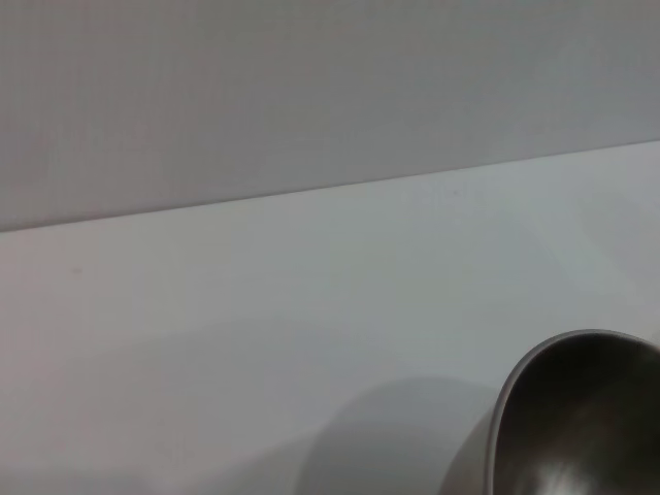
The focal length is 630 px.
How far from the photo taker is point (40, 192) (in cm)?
34.8

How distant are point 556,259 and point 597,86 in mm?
156

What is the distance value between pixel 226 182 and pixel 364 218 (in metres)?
0.107

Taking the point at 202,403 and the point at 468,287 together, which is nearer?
the point at 202,403

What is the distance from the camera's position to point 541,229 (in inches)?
19.94

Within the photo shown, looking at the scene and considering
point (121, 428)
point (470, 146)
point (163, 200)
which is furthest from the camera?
point (470, 146)

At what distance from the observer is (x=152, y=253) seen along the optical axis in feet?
1.248

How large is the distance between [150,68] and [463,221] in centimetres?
26.8

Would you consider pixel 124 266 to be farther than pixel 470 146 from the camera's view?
No

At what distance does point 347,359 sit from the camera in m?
0.365

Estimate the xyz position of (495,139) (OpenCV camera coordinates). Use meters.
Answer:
(0.141, -0.091, 0.517)

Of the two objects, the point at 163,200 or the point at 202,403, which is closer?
the point at 202,403

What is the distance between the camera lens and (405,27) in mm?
374

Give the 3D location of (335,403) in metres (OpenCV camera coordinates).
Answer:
(0.007, 0.084, 0.343)

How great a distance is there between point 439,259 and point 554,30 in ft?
0.580

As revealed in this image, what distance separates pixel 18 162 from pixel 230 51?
123 millimetres

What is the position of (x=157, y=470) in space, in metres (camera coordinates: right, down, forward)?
(-0.077, 0.102, 0.293)

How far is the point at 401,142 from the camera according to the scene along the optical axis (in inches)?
18.14

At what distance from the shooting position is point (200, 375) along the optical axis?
33.2 centimetres

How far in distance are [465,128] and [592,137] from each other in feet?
0.593

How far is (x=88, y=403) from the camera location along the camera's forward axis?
306 millimetres

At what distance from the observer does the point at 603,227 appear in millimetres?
533

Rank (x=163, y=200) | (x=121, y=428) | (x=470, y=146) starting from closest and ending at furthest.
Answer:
1. (x=121, y=428)
2. (x=163, y=200)
3. (x=470, y=146)
